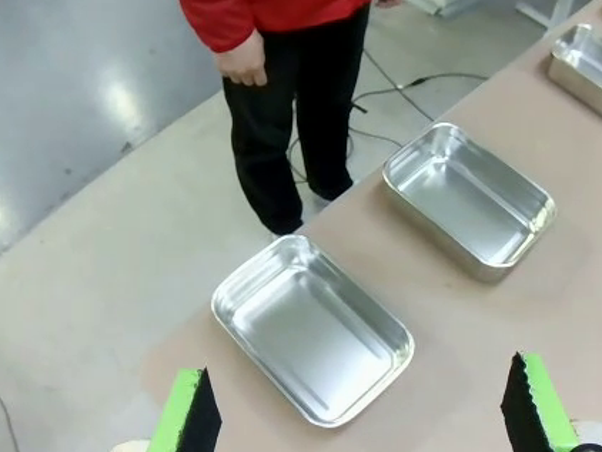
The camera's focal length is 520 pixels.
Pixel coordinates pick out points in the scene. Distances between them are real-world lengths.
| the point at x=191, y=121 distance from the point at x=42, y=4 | 149.2 centimetres |
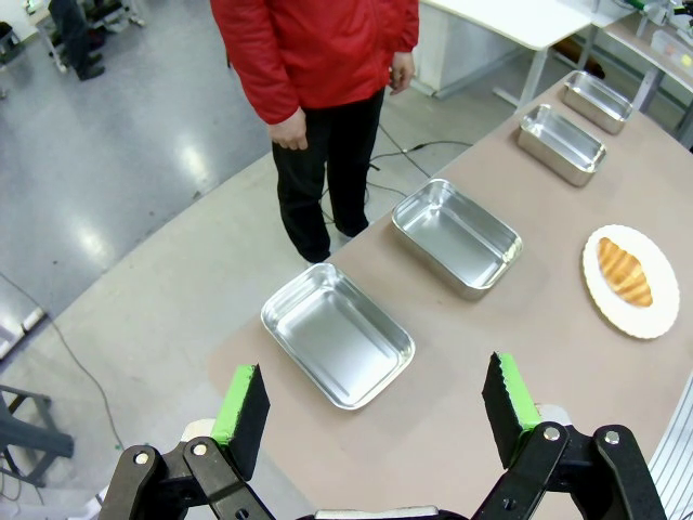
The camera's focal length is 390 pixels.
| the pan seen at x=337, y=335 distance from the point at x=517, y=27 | 115.0 centimetres |
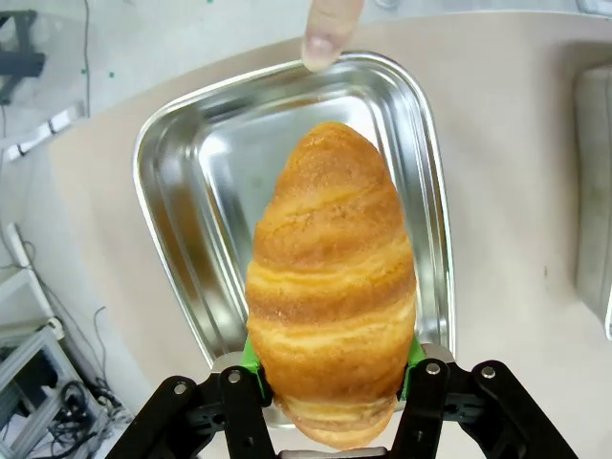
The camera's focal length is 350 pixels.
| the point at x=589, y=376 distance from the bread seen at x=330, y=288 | 32.7 centimetres |
